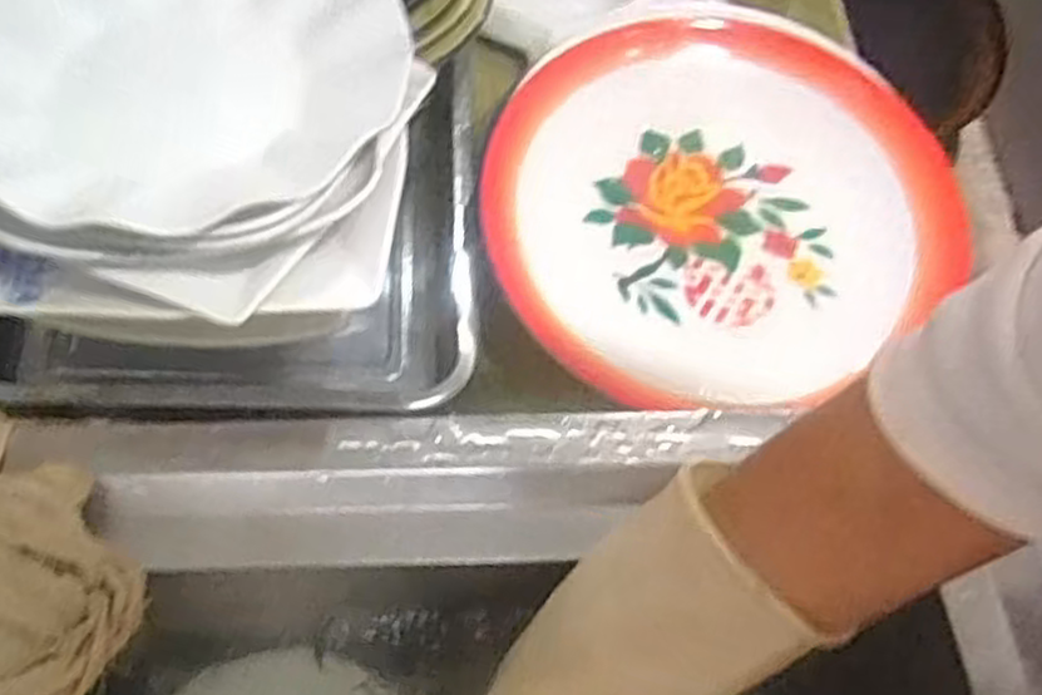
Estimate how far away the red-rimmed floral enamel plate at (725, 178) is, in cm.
50.8
